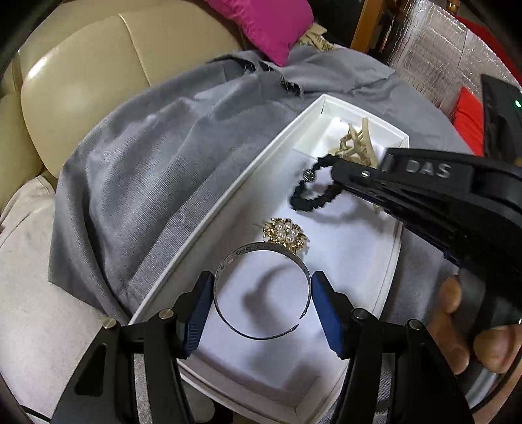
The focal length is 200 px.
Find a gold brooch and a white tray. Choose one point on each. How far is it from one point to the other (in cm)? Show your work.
Gold brooch: at (281, 231), depth ≈ 16.5 cm
White tray: at (289, 379), depth ≈ 11.7 cm
Offset in the image plane ≈ 11.0 cm
Depth offset = 16.5 - 11.7 = 4.8 cm
Total distance = √(offset in the image plane² + depth offset²) = √(11.0² + 4.8²) = 12.0 cm
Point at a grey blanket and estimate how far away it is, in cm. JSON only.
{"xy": [145, 175], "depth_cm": 19.3}
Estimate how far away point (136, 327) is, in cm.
6.6
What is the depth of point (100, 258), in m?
0.159
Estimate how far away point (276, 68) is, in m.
0.290
